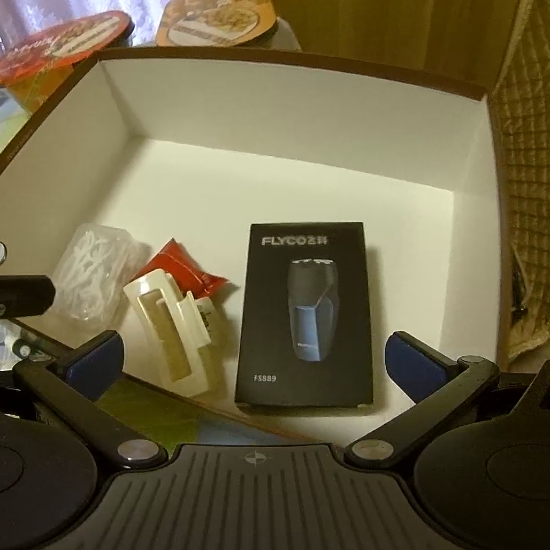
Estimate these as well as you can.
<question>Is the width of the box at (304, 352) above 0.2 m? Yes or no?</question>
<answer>no</answer>
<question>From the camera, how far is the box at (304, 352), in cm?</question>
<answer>around 22.1 cm</answer>
